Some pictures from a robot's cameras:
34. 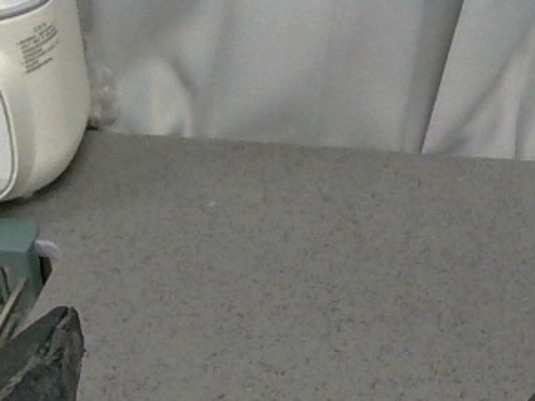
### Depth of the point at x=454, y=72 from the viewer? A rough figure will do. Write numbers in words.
Sixty-six centimetres.

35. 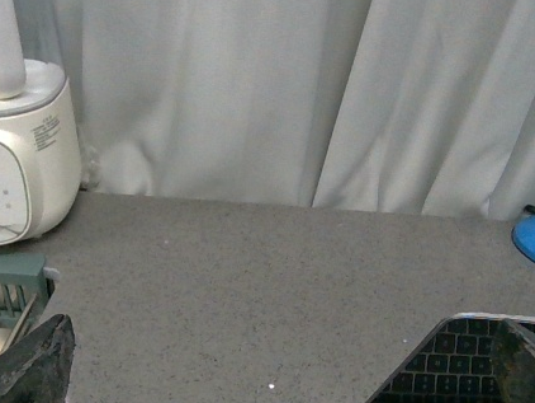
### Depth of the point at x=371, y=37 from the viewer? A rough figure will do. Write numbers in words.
Sixty-one centimetres.

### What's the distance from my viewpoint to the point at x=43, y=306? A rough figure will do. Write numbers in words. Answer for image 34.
Fifty-one centimetres.

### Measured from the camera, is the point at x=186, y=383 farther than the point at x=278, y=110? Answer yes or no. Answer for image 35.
No.

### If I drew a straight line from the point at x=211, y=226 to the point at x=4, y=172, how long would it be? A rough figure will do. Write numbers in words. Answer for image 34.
Sixteen centimetres.

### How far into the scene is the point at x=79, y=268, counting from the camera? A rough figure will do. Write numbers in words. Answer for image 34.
Fifty-five centimetres.

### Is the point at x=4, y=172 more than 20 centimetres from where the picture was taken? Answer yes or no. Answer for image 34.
Yes.

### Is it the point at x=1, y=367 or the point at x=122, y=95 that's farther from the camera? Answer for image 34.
The point at x=122, y=95.

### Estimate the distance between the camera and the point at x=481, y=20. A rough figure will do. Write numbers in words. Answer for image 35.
Sixty-two centimetres.

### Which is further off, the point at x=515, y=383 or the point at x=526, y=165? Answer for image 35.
The point at x=526, y=165.

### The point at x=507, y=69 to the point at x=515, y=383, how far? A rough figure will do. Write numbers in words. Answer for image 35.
Sixty-two centimetres.

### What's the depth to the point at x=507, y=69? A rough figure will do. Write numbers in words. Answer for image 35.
Sixty-three centimetres.

